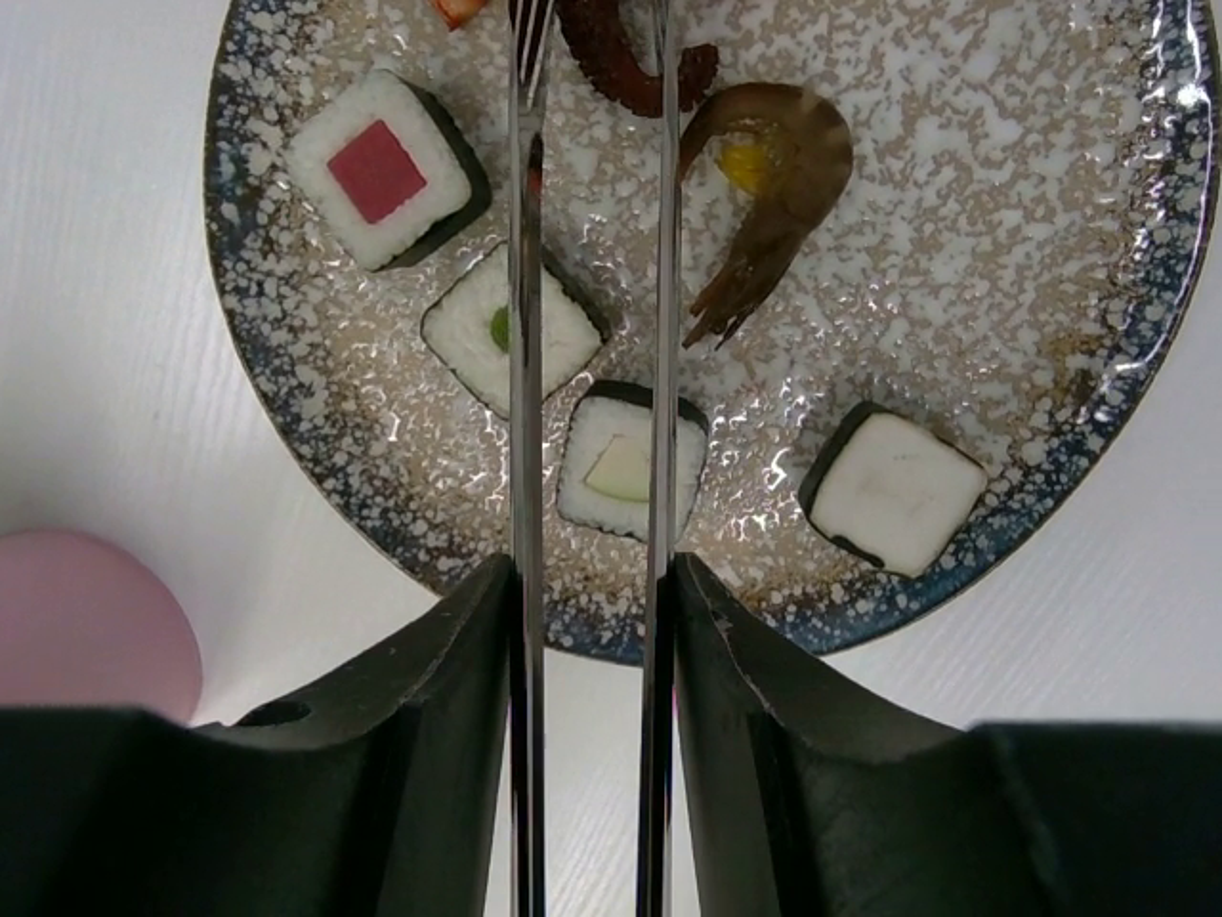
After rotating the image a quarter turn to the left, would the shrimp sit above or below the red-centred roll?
above
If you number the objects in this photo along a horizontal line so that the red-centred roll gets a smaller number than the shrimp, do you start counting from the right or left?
left
